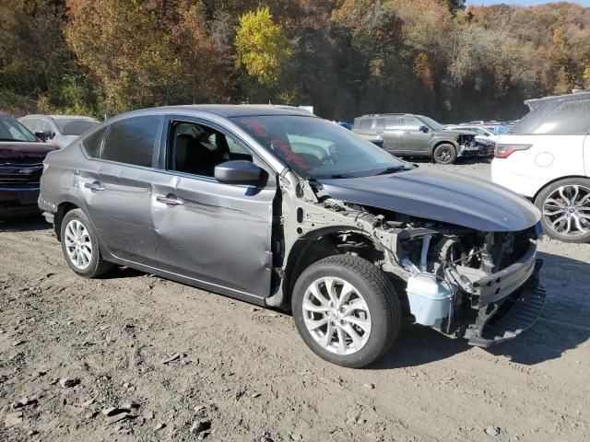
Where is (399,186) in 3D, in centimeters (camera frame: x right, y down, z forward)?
(76, -25, 367)

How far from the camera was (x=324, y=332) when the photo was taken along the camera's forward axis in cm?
353

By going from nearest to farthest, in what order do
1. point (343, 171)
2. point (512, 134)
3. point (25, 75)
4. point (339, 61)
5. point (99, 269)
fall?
point (343, 171) < point (99, 269) < point (512, 134) < point (25, 75) < point (339, 61)

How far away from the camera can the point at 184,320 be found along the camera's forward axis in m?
4.15

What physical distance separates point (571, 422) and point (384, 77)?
5299 cm

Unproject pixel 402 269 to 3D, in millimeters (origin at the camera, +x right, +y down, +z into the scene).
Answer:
(686, 309, 3244)

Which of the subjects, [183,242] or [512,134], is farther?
[512,134]

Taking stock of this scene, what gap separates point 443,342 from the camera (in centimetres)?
377

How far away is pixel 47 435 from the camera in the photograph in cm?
270

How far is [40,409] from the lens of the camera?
9.63 ft

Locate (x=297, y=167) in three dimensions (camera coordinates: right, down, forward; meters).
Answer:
(0.02, -0.39, 3.70)

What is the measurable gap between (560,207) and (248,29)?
3390cm

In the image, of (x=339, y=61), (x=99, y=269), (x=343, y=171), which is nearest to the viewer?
(x=343, y=171)

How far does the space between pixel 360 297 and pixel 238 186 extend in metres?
1.22

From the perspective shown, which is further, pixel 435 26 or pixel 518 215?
pixel 435 26

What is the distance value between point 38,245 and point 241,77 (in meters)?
33.2

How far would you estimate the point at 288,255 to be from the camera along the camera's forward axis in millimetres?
3584

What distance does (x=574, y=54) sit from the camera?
77.9 m

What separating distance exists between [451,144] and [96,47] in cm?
1869

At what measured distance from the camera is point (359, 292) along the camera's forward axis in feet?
10.6

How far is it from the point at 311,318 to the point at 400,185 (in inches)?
45.6

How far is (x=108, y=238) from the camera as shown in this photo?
15.4 feet

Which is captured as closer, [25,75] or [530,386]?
[530,386]
